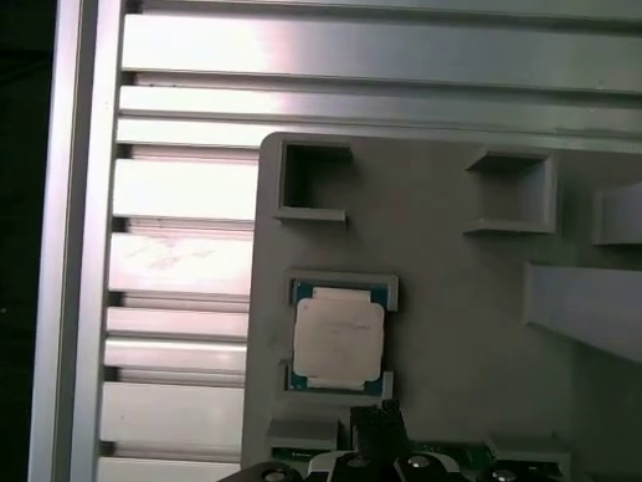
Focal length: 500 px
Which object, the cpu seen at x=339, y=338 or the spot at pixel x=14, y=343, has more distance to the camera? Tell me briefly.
The spot at pixel x=14, y=343 is the farther one.

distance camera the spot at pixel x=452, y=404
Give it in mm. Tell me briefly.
I'd say 252 mm.

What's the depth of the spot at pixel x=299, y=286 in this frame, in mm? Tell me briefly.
Somewhere near 245 mm.

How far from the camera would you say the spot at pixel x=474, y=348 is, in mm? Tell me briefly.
That's 252 mm.

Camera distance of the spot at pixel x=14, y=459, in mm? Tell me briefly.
I'd say 1147 mm.

